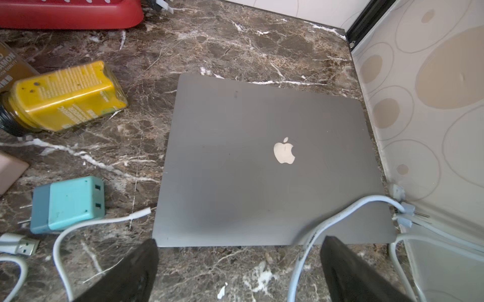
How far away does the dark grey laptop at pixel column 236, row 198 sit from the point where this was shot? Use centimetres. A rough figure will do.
20 cm

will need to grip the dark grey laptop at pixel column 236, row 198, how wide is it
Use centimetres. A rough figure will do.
22 cm

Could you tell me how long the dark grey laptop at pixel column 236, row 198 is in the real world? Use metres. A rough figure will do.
0.30 m

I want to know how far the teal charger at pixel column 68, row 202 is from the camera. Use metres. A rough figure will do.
0.16 m

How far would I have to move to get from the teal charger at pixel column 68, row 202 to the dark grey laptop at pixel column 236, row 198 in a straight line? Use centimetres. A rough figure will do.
16 cm

